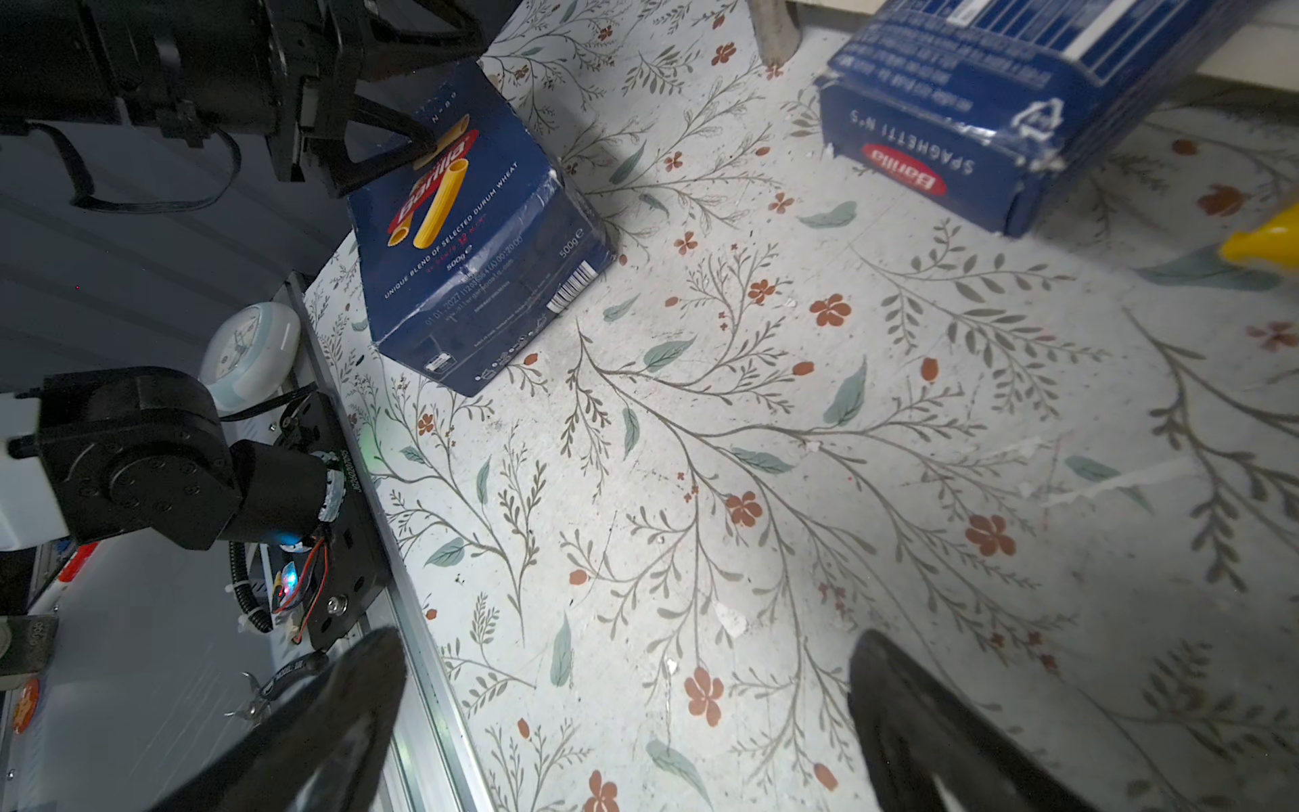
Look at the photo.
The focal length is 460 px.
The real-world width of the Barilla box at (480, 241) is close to 134 mm.
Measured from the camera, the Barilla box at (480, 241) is 242 mm away.
